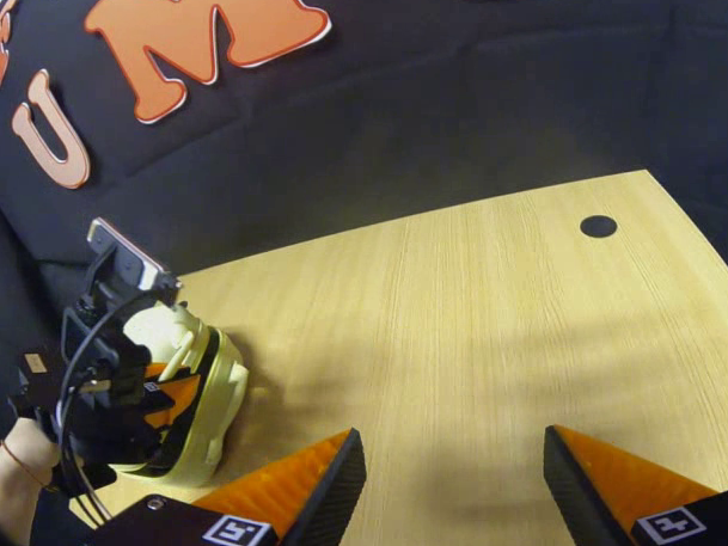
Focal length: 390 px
Can you tell how far point (475, 114) is from the camera (millimeters)?
Answer: 503 millimeters
Can you tell how far point (409, 55) is from the camera (millimeters)?
Answer: 441 millimeters
Can you tell how far point (684, 471) is from the camera (millimeters)?
Answer: 206 millimeters
Can you tell how far point (635, 17) is from the camera (millimeters)?
Answer: 311 millimeters
Can you tell how far point (709, 114) is from the camera (millimeters)?
Answer: 383 millimeters
Can you tell how far point (556, 526) is from the camera (millimeters)?
Answer: 233 millimeters
how far away is point (685, 435) from the camera in this shot
Give it in millimeters.
Answer: 230 millimeters
